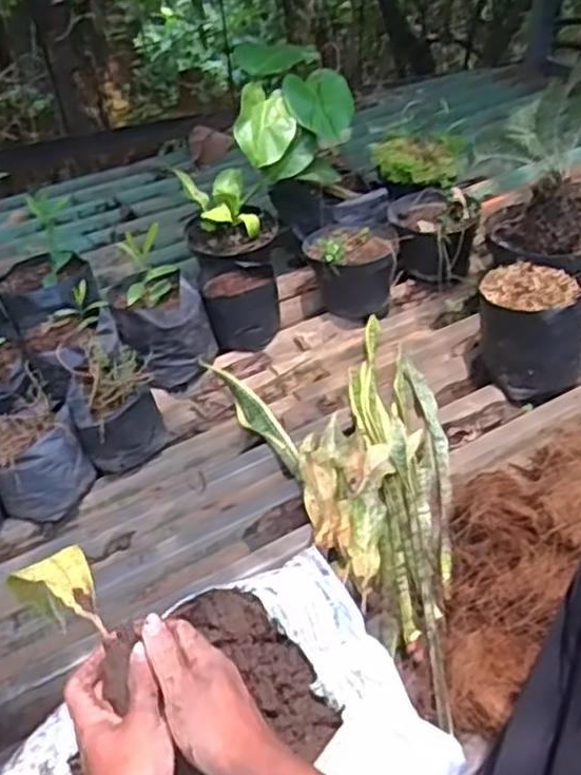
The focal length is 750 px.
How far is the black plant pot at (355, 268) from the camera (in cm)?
139.0
